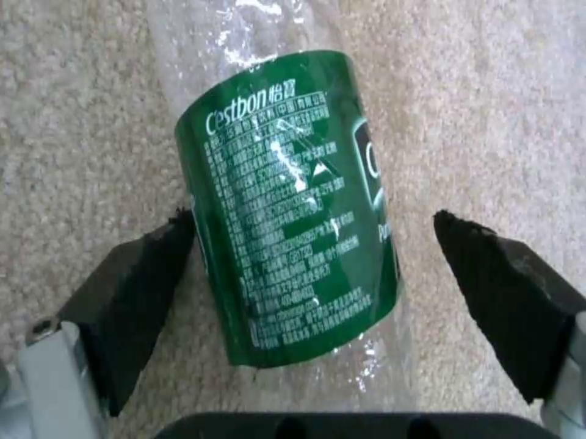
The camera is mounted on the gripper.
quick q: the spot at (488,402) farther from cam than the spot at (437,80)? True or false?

False

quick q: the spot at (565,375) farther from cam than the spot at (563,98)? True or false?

False

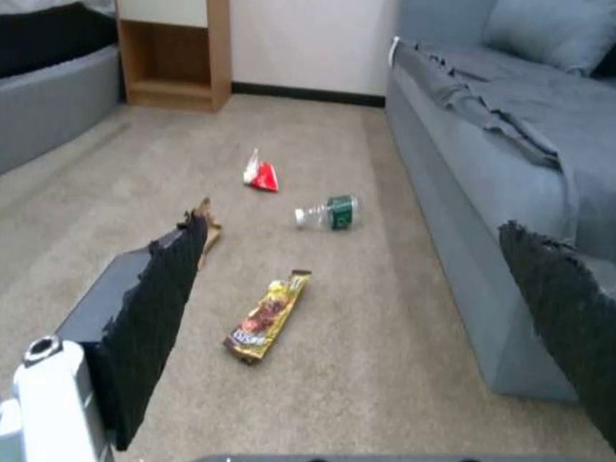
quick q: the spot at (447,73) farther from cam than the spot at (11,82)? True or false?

False

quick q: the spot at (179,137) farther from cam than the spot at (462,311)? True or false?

True

